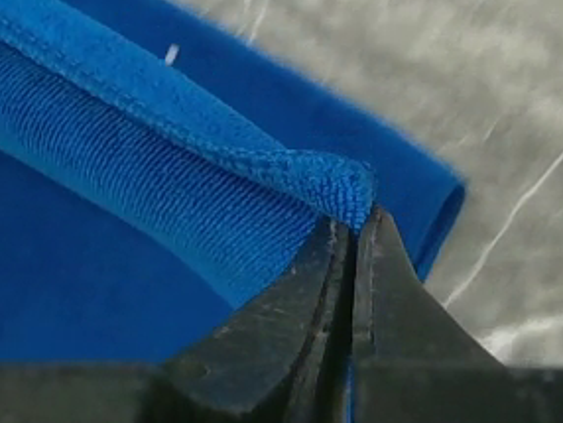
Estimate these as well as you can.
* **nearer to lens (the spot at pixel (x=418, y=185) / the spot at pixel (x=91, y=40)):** the spot at pixel (x=91, y=40)
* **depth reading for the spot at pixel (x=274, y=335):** 89 mm
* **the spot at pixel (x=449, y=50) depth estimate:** 348 mm
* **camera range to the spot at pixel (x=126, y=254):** 346 mm
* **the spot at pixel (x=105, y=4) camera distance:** 374 mm
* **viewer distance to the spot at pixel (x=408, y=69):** 350 mm
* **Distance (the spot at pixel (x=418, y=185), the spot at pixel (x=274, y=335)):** 250 mm
